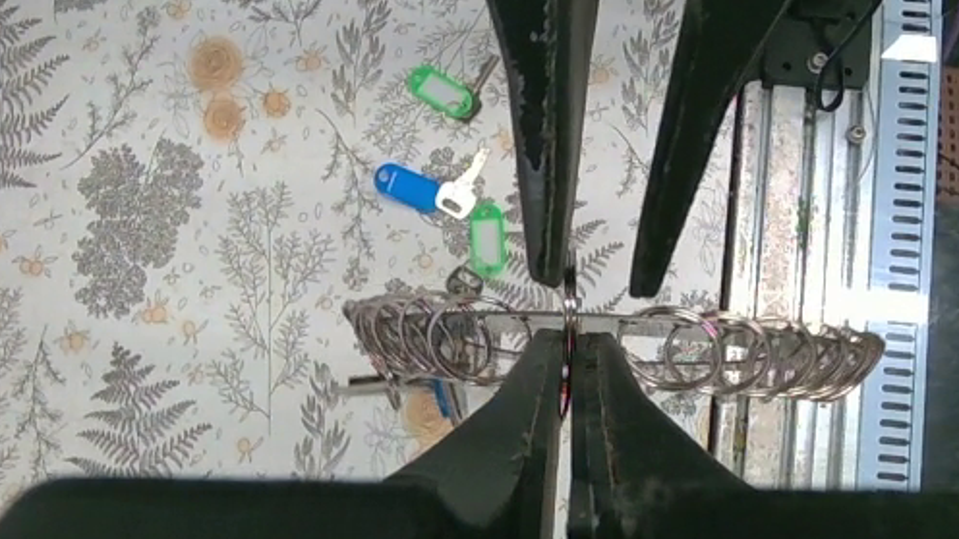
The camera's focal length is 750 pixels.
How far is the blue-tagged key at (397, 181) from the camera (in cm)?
50.8
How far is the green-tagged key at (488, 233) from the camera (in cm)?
49.7
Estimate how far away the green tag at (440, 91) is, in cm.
52.7
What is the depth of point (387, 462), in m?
0.49
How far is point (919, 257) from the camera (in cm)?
49.0
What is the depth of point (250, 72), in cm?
52.7
